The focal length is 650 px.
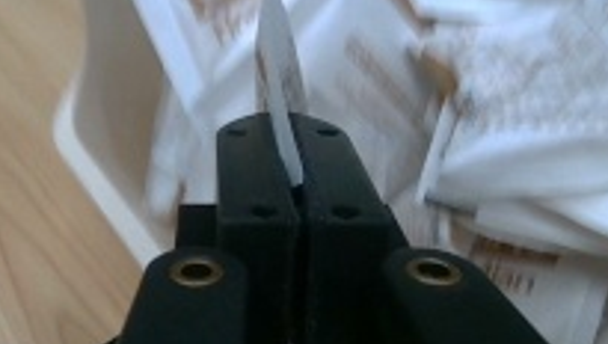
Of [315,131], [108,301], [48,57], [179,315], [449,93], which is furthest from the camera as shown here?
[48,57]

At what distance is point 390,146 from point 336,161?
74mm

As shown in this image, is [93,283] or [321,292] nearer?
[321,292]

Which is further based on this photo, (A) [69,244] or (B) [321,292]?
(A) [69,244]

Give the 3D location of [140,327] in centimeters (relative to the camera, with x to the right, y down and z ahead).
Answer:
(-1.6, 1.6, 6.3)

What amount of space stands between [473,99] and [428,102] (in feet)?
0.11

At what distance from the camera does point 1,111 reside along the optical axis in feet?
0.77

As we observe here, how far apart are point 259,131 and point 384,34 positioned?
57 millimetres

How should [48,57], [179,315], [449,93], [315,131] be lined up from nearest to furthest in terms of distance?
[179,315], [315,131], [449,93], [48,57]

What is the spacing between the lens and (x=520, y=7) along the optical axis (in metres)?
0.17

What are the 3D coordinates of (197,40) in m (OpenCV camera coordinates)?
(-0.026, -0.033, 0.156)

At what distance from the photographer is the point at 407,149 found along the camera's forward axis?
0.17m

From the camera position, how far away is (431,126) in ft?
0.54

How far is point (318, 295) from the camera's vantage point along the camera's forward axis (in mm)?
81

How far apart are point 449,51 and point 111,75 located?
86 mm

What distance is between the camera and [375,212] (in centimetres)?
8.3

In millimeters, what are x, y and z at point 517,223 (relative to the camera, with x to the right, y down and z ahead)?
(39, 10, 128)

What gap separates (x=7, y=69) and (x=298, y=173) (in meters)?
0.20

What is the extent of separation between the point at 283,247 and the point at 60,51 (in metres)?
0.21

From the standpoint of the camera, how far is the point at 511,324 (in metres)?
0.07

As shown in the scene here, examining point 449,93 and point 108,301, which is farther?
point 108,301

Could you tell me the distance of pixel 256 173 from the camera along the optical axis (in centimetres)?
9.2

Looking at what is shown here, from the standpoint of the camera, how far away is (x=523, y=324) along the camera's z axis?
2.71 inches
